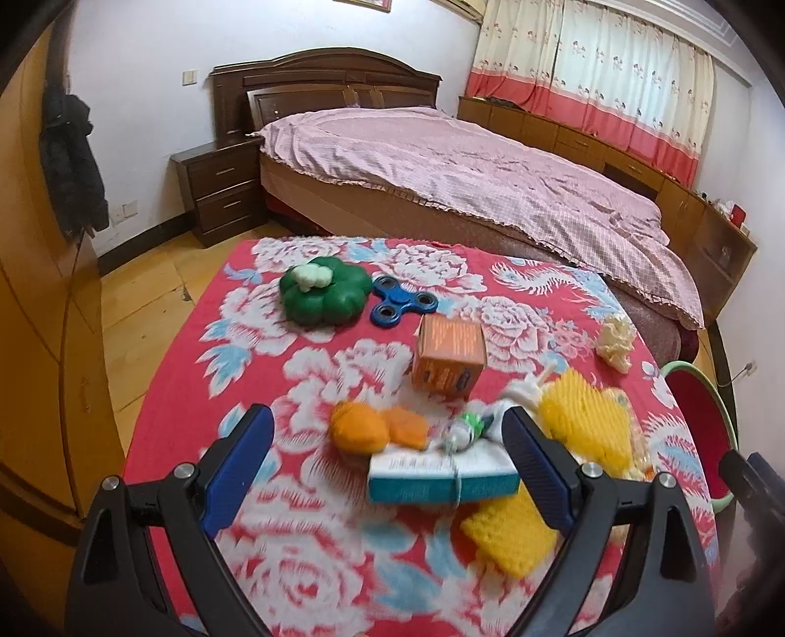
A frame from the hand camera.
[request] Keeping the orange cardboard box at (451, 359) where it is, which way must the pink cover at (570, 215) be moved to reach it, right or left?
[reply] left
[request] in terms of distance from the camera, is the orange cardboard box at (451, 359) farther or closer than the red flowered cloth at (325, 562)?
[reply] farther
[request] Could you check if the pink cover at (570, 215) is to the left or right of the red flowered cloth at (325, 562) in this image?
[reply] right
[request] Is the orange cardboard box at (451, 359) skinnier than 10 cm? Answer yes or no.
[reply] yes
[request] Which way along the image's horizontal axis does the pink cover at (570, 215) need to go to meet the green pumpkin toy? Reply with left or right.
[reply] left
[request] Would a person carrying the pink cover at (570, 215) over to the blue fidget spinner have to move it toward the right or the left side of the photo?
[reply] left
